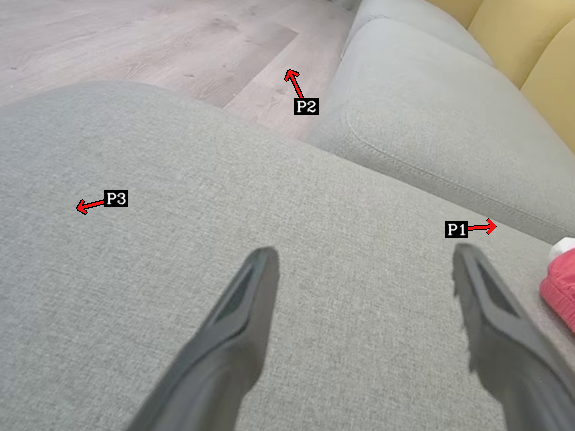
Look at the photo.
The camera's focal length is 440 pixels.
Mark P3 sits 27.1 cm from the camera.
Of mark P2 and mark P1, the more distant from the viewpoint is mark P2.
